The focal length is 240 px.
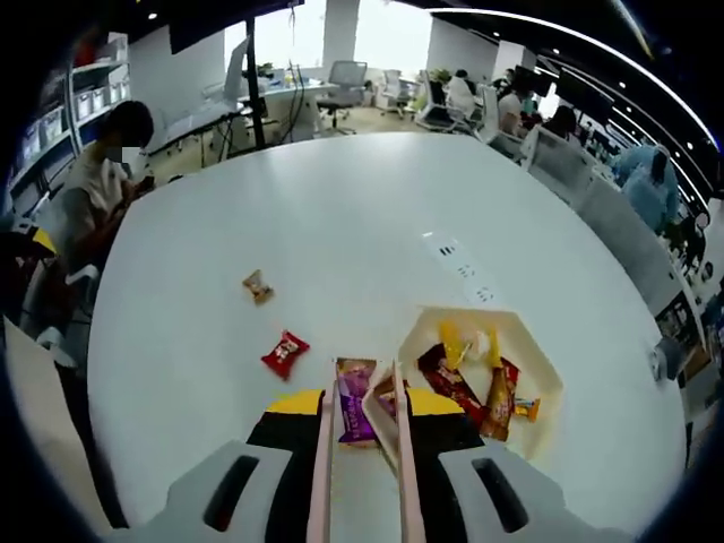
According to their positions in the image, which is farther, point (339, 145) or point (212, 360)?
point (339, 145)

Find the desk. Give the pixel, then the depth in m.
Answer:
[339, 238], 0.328 m

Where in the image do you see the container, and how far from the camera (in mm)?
(532,363), 210 mm

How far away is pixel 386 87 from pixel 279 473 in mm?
4597

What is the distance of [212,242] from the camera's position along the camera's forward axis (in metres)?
0.305

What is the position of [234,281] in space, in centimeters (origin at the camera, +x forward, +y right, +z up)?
(26.8, -16.5, -0.2)

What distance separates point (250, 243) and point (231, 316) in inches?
4.59

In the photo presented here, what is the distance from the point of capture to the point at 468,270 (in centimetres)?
31.0

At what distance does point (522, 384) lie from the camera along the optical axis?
20.5 centimetres

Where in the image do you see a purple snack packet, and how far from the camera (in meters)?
[355, 410], 0.179 meters

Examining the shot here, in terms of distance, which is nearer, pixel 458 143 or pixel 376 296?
pixel 376 296

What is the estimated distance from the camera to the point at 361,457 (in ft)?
0.547

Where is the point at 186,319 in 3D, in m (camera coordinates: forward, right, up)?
(0.227, -0.219, -0.049)

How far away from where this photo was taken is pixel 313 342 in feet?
0.763

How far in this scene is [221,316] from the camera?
23.7 cm

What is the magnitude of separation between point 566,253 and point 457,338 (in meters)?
0.378

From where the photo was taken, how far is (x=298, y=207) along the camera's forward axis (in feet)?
1.195

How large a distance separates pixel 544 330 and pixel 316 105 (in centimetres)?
216.1

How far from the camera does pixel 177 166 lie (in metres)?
2.059

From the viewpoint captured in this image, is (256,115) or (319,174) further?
(256,115)
